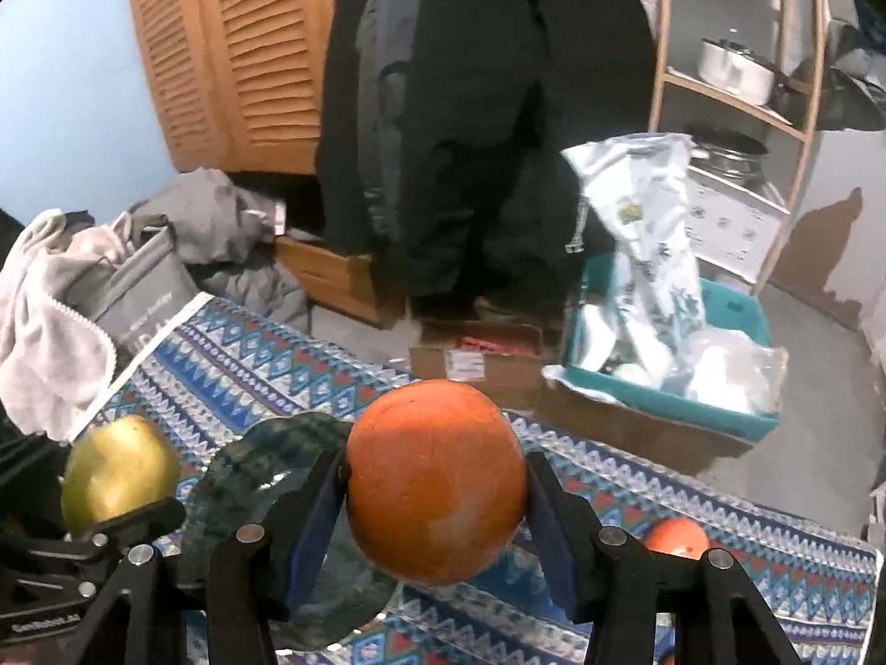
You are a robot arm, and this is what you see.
The yellow-green fruit near (121, 466) is not as close as the orange-red fruit near (435, 500) to which side edge of the photo, right or left?
Answer: Right
If a visual-servo error is the yellow-green fruit near (121, 466)'s pixel position minus the orange-red fruit near (435, 500)'s, does the x part of that error point right or left?
Answer: Left
Should a rope on the teal bin near (729, 309) be pulled rightwards to centre it in the frame?
Answer: No
